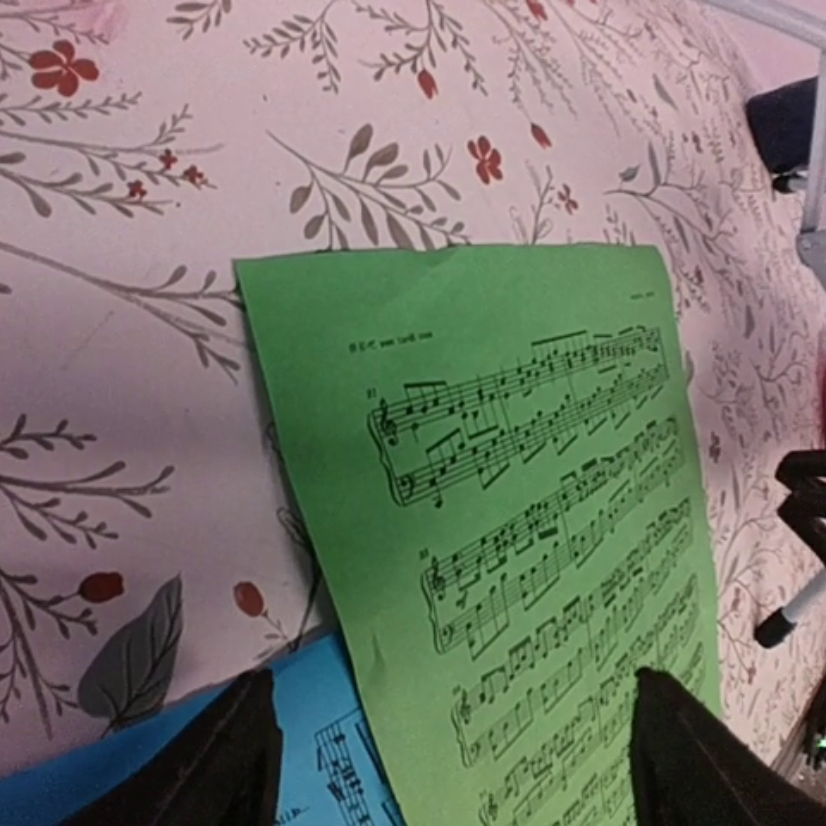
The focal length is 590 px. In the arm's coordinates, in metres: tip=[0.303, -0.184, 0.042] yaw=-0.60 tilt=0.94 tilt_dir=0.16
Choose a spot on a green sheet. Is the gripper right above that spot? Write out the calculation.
Green sheet: pixel (482, 413)
Going straight down, the gripper lands at: (332, 657)
Offset right in the image ≈ 0.048 m
Offset up in the image ≈ 0.059 m
Image right, in the arm's axes = (cos(yaw), sin(yaw)) = (cos(-0.60), sin(-0.60)) = (0.825, -0.565)
Image up, in the arm's axes = (-sin(yaw), cos(yaw)) = (0.565, 0.825)
Move = offset right × image right + offset up × image up = 0.048 × (0.825, -0.565) + 0.059 × (0.565, 0.825) = (0.073, 0.022) m
Target = tip + move = (0.303, -0.184) + (0.073, 0.022) = (0.376, -0.162) m
Length of the move = √(0.073² + 0.022²) = 0.076 m
Lined up (within 0.02 m)? 0.076 ≥ 0.02, so no
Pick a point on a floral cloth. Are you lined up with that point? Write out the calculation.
Floral cloth: pixel (107, 554)
Going straight down, the gripper lands at: (332, 657)
Offset right in the image ≈ -0.049 m
Offset up in the image ≈ 0.024 m
Image right, in the arm's axes = (cos(yaw), sin(yaw)) = (cos(-0.60), sin(-0.60)) = (0.825, -0.565)
Image up, in the arm's axes = (-sin(yaw), cos(yaw)) = (0.565, 0.825)
Move = offset right × image right + offset up × image up = -0.049 × (0.825, -0.565) + 0.024 × (0.565, 0.825) = (-0.027, 0.047) m
Target = tip + move = (0.303, -0.184) + (-0.027, 0.047) = (0.276, -0.137) m
Length of the move = √((-0.027)² + 0.047²) = 0.054 m
Lined up (within 0.02 m)? 0.054 ≥ 0.02, so no
